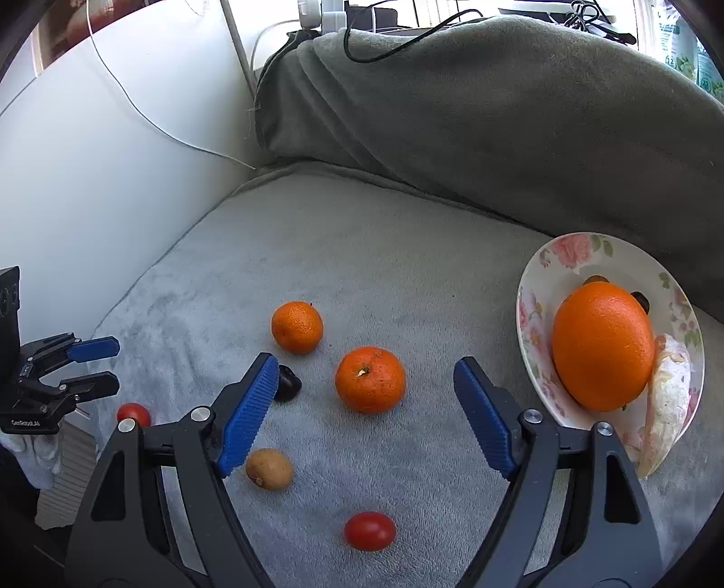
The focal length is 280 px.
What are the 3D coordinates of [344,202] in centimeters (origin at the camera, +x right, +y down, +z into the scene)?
(-2.2, -9.7, 31.5)

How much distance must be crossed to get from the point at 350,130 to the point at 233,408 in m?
0.302

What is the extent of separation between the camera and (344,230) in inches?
10.94

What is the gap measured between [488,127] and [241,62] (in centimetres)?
40.5

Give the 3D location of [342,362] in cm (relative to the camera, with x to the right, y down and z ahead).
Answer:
(-1.2, 4.4, 15.4)

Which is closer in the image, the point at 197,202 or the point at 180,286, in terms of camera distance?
the point at 180,286

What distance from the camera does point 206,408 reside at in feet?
0.234

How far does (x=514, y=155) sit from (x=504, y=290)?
11.3 centimetres

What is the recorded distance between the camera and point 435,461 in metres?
0.129

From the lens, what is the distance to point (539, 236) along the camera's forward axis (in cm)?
22.3

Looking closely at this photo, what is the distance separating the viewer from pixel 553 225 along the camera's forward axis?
21.2 cm

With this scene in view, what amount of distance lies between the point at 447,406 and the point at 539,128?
8.13 inches

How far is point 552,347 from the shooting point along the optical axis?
14.1 centimetres

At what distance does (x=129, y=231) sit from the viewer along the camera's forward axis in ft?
0.964

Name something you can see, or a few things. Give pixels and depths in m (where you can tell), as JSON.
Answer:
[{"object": "brown kiwi-like fruit", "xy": [269, 469], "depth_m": 0.118}, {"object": "tangerine", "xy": [369, 379], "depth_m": 0.141}, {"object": "rolled grey blanket", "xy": [497, 113], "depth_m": 0.166}, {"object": "dark plum", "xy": [288, 383], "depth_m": 0.165}, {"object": "floral plate", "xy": [584, 253], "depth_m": 0.170}, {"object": "small red tomato", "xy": [369, 531]}]

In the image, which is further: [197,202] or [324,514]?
[197,202]

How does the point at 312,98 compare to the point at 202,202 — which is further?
the point at 202,202

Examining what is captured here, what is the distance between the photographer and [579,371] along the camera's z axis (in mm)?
106
